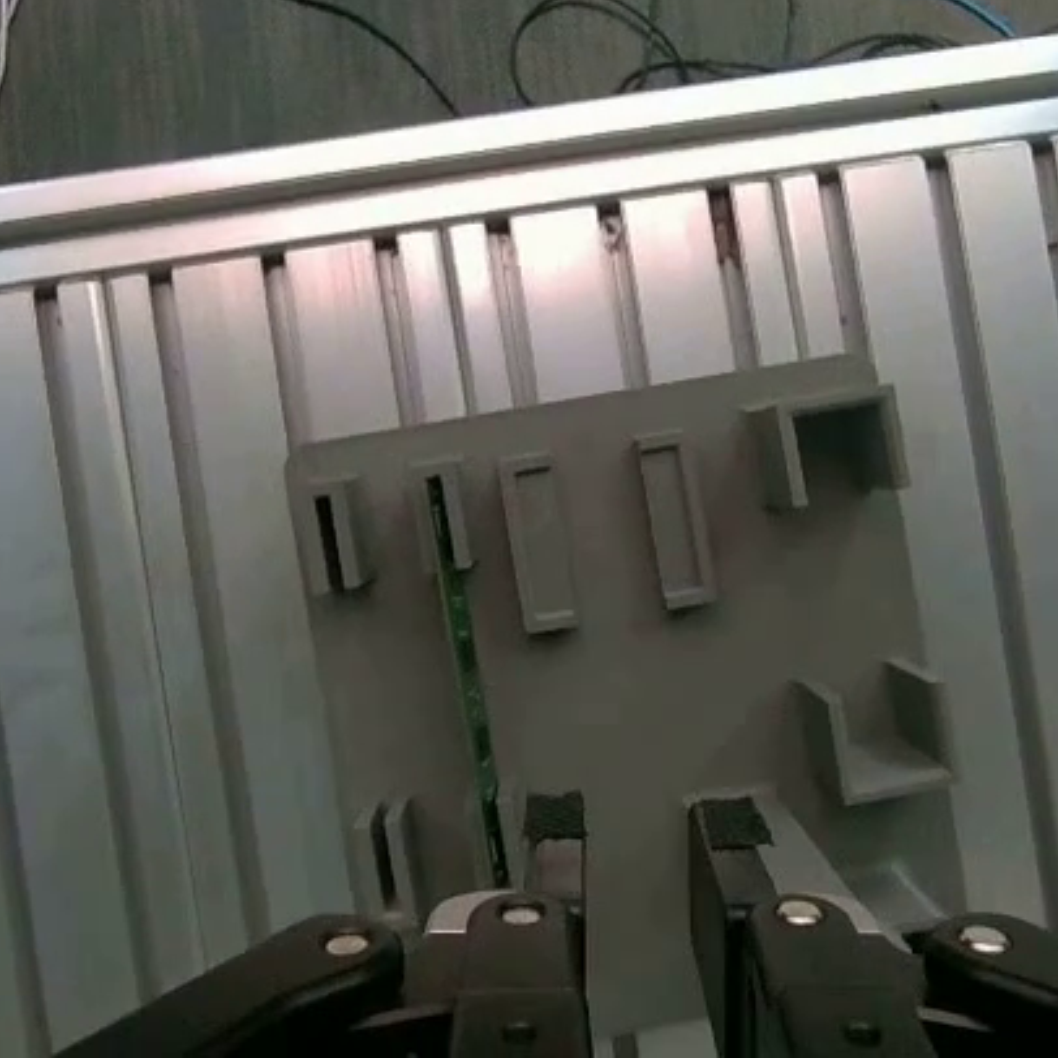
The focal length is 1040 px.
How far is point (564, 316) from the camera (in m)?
0.363
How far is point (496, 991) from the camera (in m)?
0.095
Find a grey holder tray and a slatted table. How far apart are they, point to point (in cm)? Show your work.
Grey holder tray: at (749, 681), depth ≈ 35.5 cm
Slatted table: at (58, 668), depth ≈ 35.3 cm
Offset in the image plane ≈ 23.8 cm
Depth offset = 35.5 − 35.3 = 0.2 cm
Distance = √(offset in the image plane² + depth offset²) = √(23.8² + 0.2²) = 23.8 cm
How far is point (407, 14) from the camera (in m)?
1.208
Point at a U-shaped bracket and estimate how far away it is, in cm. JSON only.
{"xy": [871, 725], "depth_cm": 35.5}
